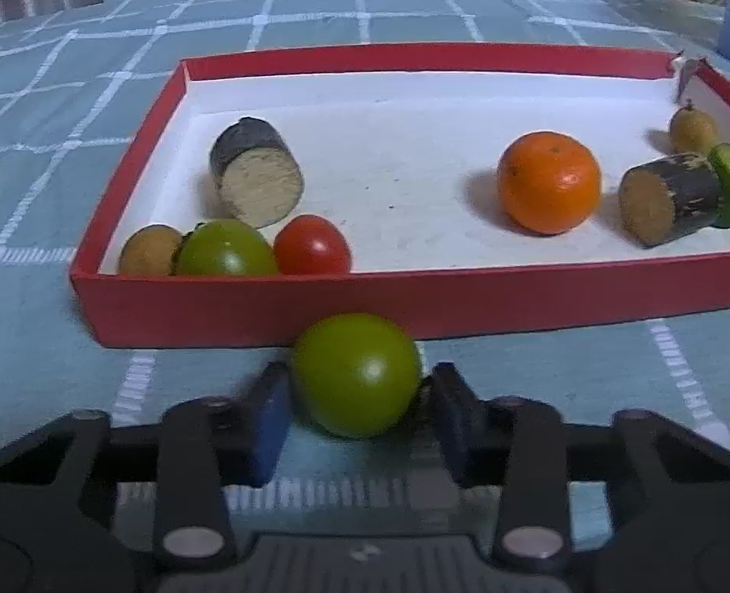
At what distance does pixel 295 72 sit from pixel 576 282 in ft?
0.675

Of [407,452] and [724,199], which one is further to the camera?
[724,199]

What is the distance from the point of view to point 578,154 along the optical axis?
0.699 feet

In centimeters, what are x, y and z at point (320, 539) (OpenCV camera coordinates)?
(-0.5, 3.0, 6.6)

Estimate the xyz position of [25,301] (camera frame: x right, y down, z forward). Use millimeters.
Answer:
(-131, 5, 198)

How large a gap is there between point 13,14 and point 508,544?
131.2 cm

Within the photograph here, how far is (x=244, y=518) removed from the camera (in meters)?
0.139

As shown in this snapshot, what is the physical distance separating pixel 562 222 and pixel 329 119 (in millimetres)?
142

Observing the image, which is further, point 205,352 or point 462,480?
point 205,352

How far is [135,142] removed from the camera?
223mm

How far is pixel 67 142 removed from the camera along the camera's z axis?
0.963 ft

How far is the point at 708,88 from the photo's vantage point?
295mm

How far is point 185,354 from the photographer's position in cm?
18.2

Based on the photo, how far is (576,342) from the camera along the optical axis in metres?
0.185

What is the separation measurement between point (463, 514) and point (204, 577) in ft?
0.321

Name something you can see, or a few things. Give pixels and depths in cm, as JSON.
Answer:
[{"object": "red tray", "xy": [458, 297], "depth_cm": 17.1}, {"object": "green tomato", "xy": [358, 386], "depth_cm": 14.3}]

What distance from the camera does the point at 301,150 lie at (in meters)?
0.273

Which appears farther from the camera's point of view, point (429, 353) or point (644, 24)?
point (644, 24)
